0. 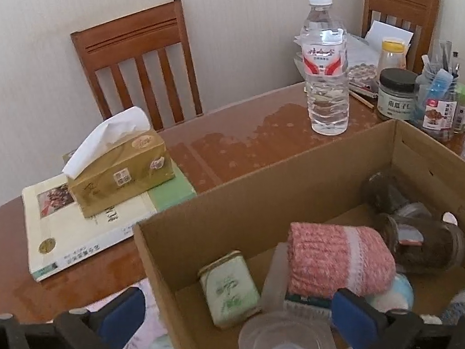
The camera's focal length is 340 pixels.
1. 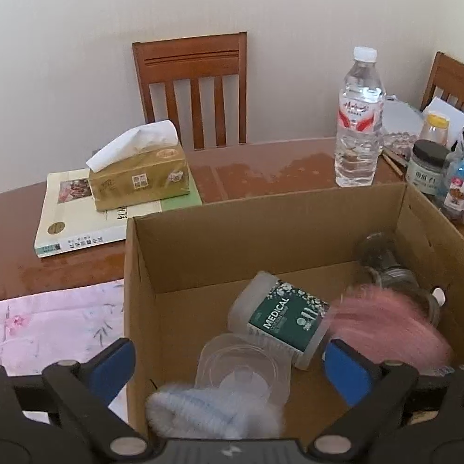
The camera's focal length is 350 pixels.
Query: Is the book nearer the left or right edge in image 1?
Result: left
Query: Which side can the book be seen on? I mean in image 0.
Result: left
